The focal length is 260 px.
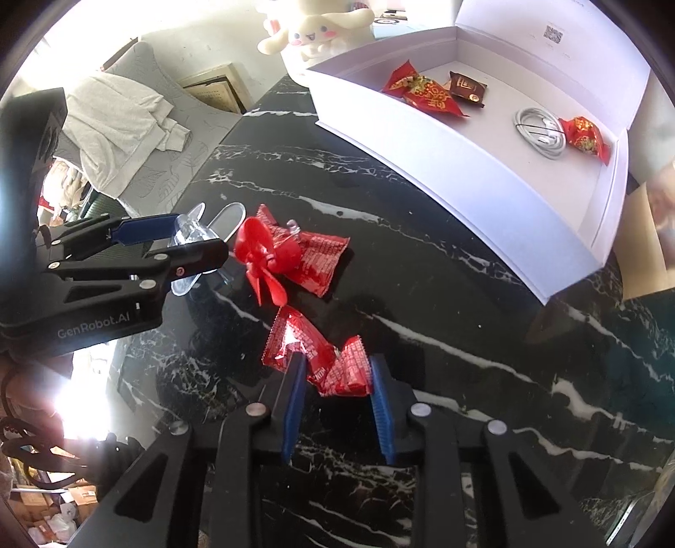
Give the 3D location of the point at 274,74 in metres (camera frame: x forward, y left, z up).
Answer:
(0.522, 0.173, 0.609)

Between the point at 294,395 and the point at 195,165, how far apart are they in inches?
29.20

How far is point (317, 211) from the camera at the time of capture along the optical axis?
0.530 ft

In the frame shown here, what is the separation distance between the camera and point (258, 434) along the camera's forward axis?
0.067 meters

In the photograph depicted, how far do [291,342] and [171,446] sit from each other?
78mm

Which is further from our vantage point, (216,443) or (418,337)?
(418,337)

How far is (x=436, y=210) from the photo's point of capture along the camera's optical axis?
5.76 inches

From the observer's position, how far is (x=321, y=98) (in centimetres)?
15.2

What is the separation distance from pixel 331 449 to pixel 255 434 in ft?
0.230

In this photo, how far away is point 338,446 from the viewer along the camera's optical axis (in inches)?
4.72

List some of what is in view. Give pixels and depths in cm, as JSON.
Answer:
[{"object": "black marble table", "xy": [422, 295], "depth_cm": 13.4}, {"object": "open white box", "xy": [464, 176], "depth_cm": 11.2}, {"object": "crumpled red candy wrapper", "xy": [333, 363], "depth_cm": 11.9}]

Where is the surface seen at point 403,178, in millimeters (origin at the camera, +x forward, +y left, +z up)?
(157, -45, 76)

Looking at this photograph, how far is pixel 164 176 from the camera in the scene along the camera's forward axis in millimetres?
560

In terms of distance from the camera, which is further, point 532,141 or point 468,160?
point 532,141

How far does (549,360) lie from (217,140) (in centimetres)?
84.2

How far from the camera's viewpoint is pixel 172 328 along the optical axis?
0.525 feet

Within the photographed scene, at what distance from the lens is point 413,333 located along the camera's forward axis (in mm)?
130

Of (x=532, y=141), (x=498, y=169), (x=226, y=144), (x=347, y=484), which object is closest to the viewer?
(x=498, y=169)
